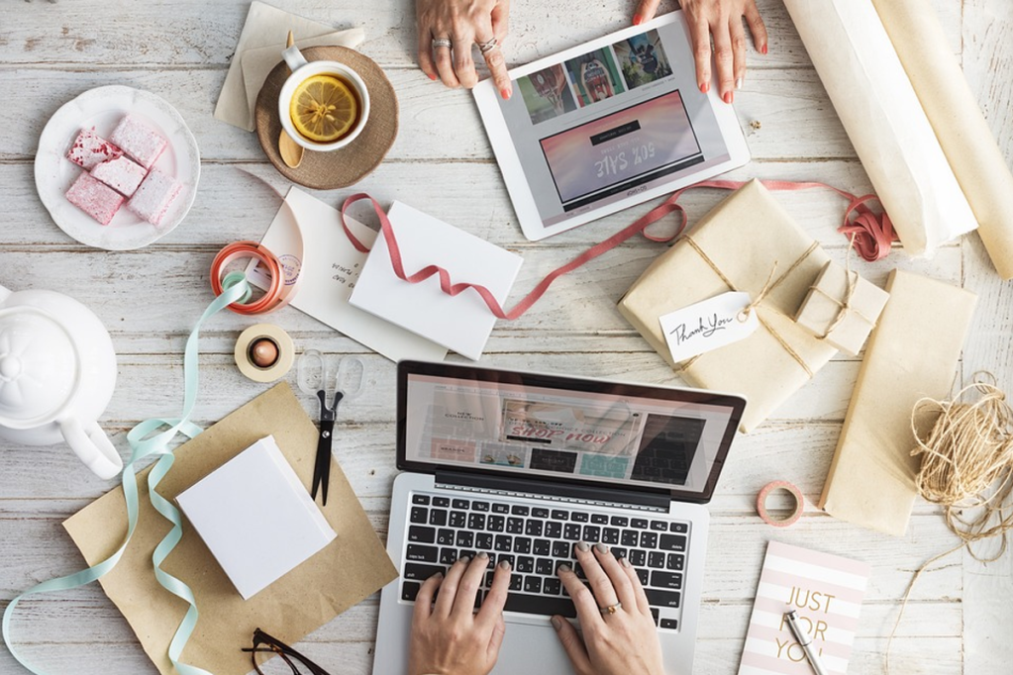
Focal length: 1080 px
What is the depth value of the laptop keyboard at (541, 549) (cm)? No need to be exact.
It's about 108 centimeters away.
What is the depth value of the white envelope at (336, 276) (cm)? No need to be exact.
It's about 109 centimeters away.
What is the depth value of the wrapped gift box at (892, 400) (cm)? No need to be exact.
It's about 109 centimeters away.
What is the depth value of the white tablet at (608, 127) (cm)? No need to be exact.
It's about 109 centimeters away.
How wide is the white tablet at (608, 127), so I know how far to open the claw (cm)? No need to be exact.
I'd put it at 17 centimeters.
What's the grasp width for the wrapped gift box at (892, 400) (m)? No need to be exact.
Approximately 0.08 meters.
